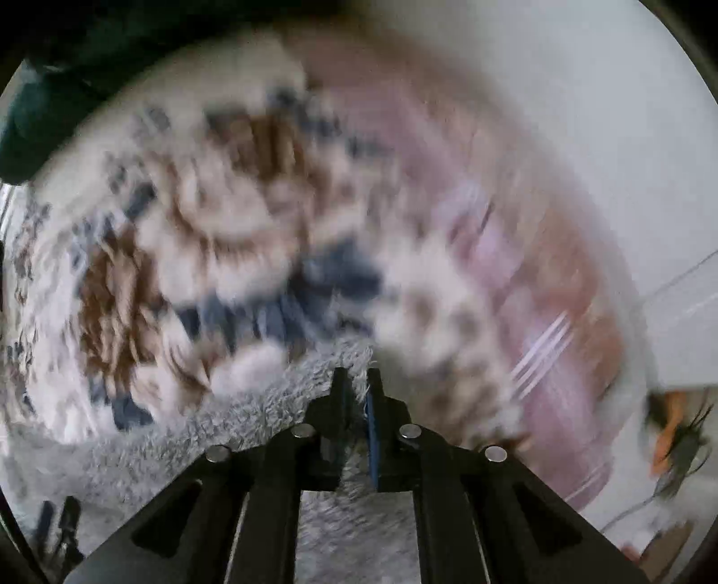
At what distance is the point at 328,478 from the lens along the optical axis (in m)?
0.06

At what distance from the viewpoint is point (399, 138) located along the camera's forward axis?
0.13 m

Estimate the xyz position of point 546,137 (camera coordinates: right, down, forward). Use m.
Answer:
(0.155, -0.137, 0.153)

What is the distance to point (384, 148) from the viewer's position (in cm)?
13.2

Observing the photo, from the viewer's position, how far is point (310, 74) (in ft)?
0.44

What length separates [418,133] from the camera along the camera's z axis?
13.6 centimetres

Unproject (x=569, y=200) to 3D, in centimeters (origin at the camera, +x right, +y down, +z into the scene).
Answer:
(15.2, -7.5, 14.3)

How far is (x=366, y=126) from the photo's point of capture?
0.432 feet

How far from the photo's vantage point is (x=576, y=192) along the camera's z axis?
144mm

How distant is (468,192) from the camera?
132 millimetres

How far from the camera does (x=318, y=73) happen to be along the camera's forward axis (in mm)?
135

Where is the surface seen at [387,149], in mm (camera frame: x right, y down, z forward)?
(17, -85, 132)
